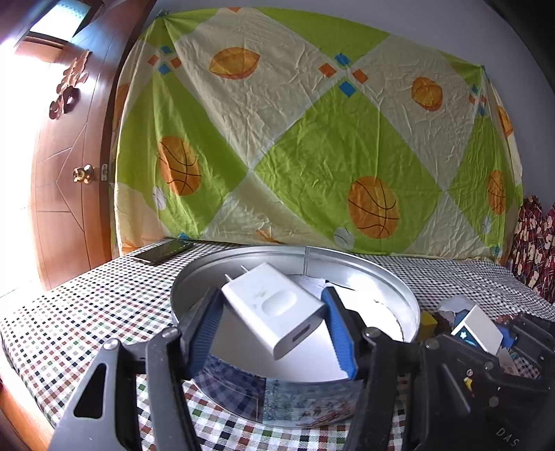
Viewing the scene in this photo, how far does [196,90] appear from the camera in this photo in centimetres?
45.2

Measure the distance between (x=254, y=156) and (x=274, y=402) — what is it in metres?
0.493

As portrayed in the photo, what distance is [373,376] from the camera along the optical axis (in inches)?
2.03

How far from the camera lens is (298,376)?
0.159 metres

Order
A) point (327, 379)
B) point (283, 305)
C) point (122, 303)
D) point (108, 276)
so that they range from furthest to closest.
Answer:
point (108, 276)
point (122, 303)
point (327, 379)
point (283, 305)

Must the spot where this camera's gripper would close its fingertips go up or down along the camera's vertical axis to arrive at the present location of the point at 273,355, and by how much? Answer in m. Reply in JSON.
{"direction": "down", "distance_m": 0.020}

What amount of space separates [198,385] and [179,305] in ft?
0.298

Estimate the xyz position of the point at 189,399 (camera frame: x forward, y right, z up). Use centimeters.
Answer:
(12.5, -6.6, -13.1)

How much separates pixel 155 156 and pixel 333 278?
540mm

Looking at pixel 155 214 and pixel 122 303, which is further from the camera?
pixel 155 214

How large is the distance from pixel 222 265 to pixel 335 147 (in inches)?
14.66

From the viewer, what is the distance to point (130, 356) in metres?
0.062

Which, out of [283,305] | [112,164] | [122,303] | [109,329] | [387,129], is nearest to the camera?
[283,305]

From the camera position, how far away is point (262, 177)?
0.508 metres

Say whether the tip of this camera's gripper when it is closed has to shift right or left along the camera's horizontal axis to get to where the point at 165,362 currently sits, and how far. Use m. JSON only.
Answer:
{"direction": "left", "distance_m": 0.036}

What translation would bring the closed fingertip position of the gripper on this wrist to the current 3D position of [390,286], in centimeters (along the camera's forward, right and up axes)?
(10.5, 15.2, -2.7)

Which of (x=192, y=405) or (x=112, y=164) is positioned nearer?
(x=192, y=405)

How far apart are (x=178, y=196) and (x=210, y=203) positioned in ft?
0.290

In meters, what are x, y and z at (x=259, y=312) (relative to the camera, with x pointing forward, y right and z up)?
(0.099, -0.006, -0.036)

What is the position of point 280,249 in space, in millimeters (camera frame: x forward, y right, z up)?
(351, 15, -20)

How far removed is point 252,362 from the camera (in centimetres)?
17.4

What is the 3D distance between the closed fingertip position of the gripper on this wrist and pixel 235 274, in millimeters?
203

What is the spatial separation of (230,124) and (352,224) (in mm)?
399

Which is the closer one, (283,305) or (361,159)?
(283,305)

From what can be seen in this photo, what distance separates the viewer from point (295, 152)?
473 millimetres

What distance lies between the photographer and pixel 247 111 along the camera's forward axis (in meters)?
0.454

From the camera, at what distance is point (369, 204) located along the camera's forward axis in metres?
0.488
